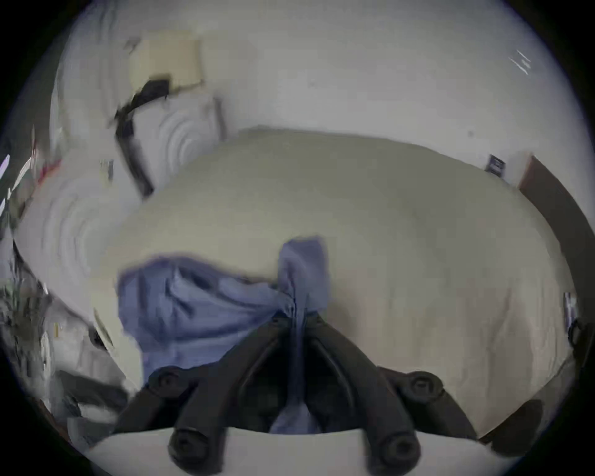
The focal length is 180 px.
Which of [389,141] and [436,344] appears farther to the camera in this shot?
[389,141]

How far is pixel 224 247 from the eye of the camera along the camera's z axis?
1.022 feet

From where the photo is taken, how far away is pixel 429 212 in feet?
1.15

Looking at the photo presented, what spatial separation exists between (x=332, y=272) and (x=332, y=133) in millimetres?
892

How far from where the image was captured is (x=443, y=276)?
23.9cm

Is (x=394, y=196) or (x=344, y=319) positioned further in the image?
(x=394, y=196)

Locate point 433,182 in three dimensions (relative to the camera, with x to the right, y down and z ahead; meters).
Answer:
(0.460, -0.190, 0.461)

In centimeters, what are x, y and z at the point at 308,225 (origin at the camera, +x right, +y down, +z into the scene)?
(2.0, -2.6, 33.8)

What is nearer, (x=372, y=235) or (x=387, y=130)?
(x=372, y=235)

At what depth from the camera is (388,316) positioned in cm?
21.1

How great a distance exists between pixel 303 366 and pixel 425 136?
1158 millimetres

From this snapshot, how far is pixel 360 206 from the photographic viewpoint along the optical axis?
36.9 cm

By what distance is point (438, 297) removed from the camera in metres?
0.22

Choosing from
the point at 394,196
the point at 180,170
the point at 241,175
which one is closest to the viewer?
the point at 394,196

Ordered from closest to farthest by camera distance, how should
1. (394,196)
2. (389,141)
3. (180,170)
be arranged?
(394,196)
(180,170)
(389,141)

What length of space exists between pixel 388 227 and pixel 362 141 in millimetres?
618

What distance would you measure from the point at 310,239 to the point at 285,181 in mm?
215

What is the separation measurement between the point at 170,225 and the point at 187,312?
0.863 ft

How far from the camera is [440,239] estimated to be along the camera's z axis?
29.5 centimetres

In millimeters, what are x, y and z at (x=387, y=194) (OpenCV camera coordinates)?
(227, -111, 399)

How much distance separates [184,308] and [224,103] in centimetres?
123.1

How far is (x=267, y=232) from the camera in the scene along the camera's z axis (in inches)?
13.01

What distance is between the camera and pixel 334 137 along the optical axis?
0.77 m
